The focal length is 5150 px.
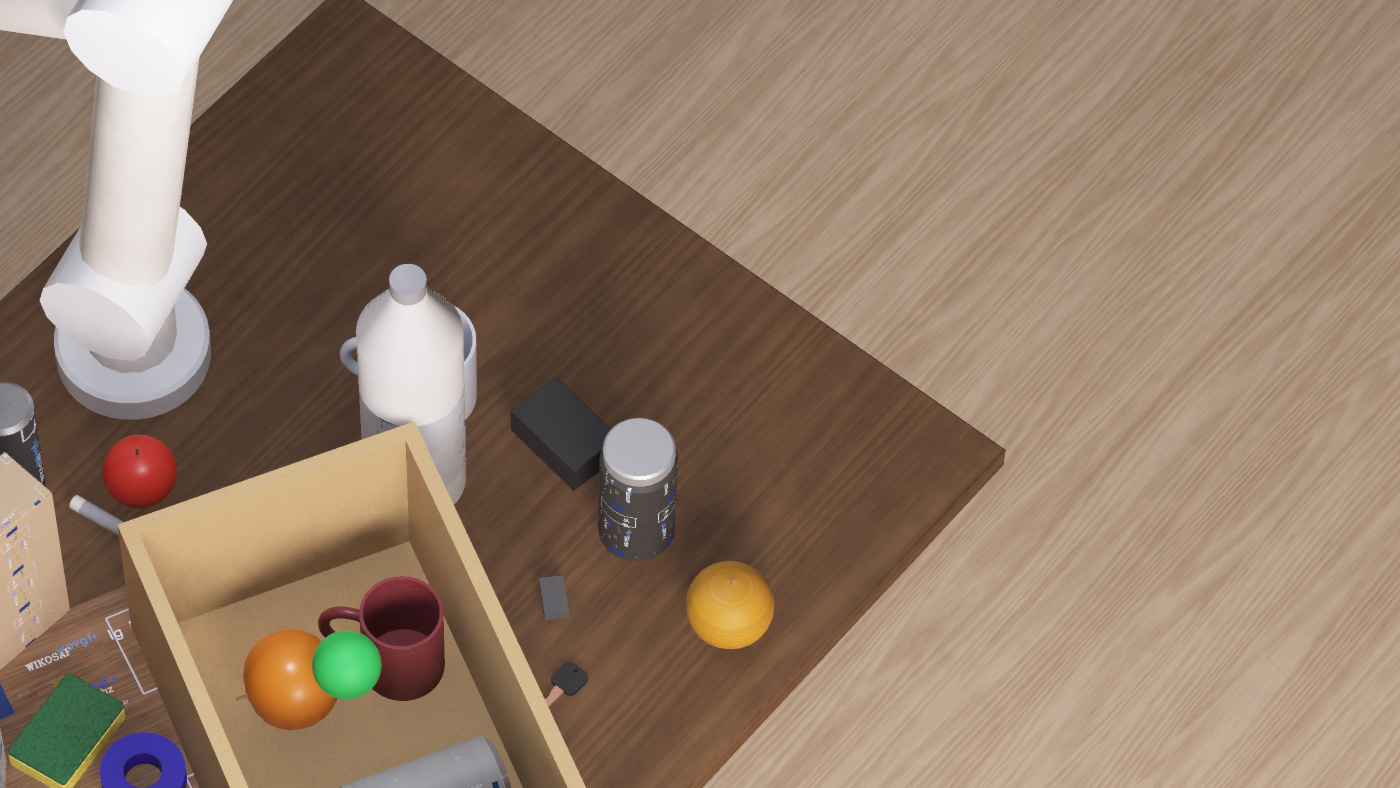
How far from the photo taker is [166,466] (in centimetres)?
436.4

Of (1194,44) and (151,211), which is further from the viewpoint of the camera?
(1194,44)

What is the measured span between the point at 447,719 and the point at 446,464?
0.217 meters

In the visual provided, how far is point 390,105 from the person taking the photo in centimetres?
462.5

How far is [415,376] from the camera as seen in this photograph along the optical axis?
4200 mm

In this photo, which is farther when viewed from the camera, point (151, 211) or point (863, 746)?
point (863, 746)

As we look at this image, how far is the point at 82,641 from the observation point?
170.31 inches

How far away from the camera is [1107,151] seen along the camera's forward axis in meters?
5.518

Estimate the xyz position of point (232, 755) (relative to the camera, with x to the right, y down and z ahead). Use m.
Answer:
(-0.371, 0.287, 4.082)

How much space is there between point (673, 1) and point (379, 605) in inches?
57.99

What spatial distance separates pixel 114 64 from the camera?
398.5 centimetres

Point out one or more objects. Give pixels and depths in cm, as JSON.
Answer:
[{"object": "block", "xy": [553, 597], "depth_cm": 435.0}, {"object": "key", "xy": [566, 681], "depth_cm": 431.6}]

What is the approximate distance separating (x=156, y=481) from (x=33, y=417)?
4.97 inches

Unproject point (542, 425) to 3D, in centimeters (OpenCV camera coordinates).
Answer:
(-13.5, 2.7, 441.2)

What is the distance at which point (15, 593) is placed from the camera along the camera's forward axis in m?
4.240

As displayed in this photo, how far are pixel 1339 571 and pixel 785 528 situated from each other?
102.9cm

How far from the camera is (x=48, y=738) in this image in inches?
167.27

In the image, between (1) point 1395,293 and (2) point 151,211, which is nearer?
(2) point 151,211
